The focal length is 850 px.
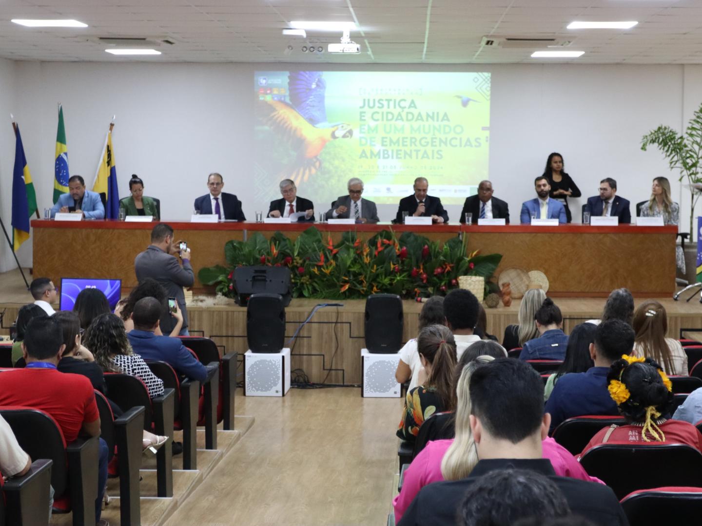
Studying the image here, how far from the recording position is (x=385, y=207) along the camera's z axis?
1149 centimetres

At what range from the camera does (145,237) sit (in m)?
8.22

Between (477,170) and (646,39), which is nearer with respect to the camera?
(646,39)

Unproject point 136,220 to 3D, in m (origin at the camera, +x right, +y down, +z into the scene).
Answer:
(-2.08, -0.41, 8.27)

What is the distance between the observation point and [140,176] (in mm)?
11752

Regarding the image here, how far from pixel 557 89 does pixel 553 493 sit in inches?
429

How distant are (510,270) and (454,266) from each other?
0.72m

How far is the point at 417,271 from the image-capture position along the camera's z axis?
7.59m

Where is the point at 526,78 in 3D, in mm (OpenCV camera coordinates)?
(2351, -2468, 11361)

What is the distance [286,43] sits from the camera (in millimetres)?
9614

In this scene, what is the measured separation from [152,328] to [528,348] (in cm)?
204

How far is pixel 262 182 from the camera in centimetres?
1166

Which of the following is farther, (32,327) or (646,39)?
(646,39)

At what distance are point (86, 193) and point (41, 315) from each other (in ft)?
18.9

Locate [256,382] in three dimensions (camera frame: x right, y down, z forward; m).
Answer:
(-0.77, 0.97, 6.95)

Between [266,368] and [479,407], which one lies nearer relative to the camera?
[479,407]

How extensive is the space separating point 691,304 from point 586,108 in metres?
4.35

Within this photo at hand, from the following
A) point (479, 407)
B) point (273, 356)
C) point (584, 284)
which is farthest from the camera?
point (584, 284)

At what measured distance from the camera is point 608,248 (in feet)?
26.6

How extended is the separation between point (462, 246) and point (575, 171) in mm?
4315

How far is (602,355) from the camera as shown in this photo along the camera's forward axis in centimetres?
319

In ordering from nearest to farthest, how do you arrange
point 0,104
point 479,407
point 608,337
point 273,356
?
point 479,407
point 608,337
point 273,356
point 0,104

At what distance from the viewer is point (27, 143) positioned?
11628mm
